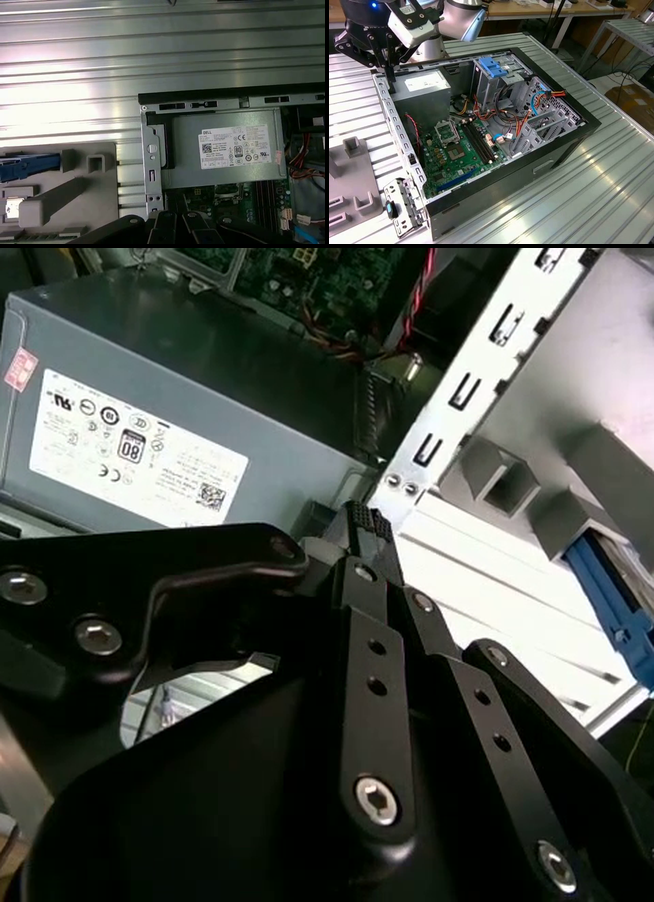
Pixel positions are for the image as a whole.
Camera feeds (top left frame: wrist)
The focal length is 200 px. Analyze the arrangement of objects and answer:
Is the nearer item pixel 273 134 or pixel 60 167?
pixel 273 134

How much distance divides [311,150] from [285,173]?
0.201 m

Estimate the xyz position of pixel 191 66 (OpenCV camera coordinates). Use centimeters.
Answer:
(5.6, -11.0, 38.3)

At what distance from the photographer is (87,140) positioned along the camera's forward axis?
1.221ft

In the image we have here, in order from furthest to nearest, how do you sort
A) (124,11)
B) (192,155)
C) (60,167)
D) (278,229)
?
(124,11), (278,229), (60,167), (192,155)

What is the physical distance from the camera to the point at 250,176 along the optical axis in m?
0.217

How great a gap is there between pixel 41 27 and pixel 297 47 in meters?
0.498

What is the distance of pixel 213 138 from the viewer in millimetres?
217

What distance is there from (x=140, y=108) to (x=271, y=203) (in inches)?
11.72

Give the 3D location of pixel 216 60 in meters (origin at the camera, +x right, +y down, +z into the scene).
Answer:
(0.104, -0.123, 0.384)

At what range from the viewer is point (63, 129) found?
1.222 feet

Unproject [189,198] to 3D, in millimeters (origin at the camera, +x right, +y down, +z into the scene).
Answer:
(47, 128, 348)

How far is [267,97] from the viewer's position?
211 millimetres

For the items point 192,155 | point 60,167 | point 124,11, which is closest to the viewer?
point 192,155

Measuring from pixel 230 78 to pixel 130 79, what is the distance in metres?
0.190

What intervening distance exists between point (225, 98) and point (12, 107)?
0.383m

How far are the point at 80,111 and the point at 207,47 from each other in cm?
26.9

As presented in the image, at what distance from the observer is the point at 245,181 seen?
216mm

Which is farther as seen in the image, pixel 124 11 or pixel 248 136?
pixel 124 11

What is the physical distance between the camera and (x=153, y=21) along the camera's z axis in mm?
385

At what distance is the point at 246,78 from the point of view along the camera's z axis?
38.4cm

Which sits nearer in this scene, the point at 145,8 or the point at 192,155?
the point at 192,155

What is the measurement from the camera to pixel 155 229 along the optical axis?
0.091m
